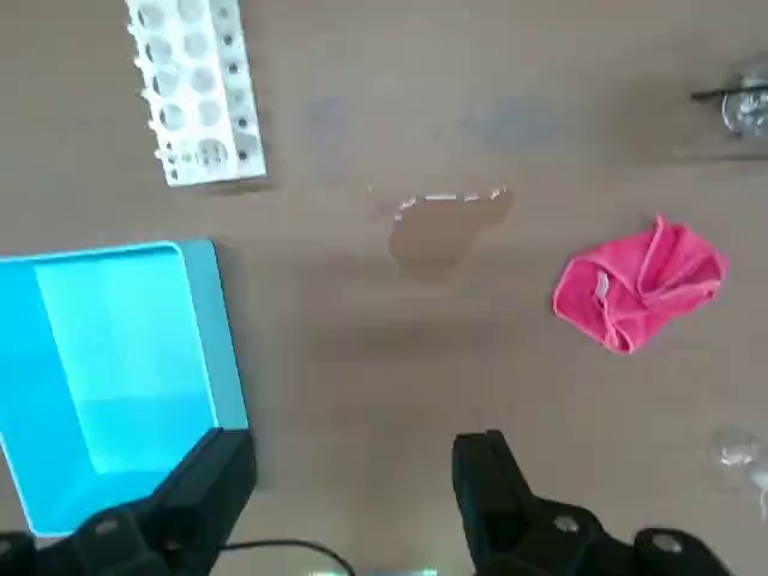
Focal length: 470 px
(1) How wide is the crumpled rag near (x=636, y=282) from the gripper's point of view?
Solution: 12.0 centimetres
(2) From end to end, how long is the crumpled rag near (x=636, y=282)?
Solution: 17.0 centimetres
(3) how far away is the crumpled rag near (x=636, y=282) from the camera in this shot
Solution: 52.9 centimetres
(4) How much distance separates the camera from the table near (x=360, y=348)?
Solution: 57.1 centimetres
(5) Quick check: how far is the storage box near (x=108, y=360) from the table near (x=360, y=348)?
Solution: 31.9 centimetres
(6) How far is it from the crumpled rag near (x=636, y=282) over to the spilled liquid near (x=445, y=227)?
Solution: 22.8 centimetres
